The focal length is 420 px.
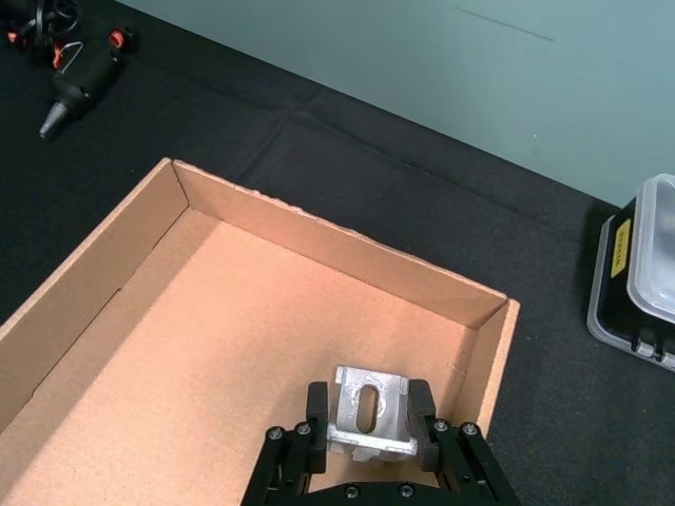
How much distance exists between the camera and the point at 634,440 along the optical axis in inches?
8.05

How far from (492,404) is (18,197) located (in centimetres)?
29.6

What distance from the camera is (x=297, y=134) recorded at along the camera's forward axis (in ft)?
0.985

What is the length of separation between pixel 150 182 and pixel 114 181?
71mm

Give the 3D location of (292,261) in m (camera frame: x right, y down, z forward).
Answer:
(-0.026, 0.005, 0.244)

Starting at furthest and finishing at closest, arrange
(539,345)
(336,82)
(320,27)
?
(336,82) > (320,27) > (539,345)

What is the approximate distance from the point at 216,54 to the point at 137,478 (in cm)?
31.1

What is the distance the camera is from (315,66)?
67.0 centimetres

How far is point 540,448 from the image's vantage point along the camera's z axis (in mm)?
200

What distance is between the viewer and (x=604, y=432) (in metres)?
0.206

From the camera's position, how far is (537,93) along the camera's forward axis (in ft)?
1.701

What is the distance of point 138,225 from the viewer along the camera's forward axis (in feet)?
0.730

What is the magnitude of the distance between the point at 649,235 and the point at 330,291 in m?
0.168

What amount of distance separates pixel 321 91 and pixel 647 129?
0.408 metres

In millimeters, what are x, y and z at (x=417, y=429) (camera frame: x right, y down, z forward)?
(28, 61, 144)

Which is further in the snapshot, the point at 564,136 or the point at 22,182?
the point at 564,136

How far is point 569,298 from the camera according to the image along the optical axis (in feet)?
0.797

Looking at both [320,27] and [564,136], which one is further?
[320,27]

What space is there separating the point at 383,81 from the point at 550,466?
0.562 meters

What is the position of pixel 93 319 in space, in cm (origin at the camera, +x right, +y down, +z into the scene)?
(-12.9, 3.5, 21.8)

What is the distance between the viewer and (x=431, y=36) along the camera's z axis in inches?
21.00

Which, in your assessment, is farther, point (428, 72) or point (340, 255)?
point (428, 72)

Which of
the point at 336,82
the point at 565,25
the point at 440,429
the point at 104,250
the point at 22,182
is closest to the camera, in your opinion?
the point at 440,429
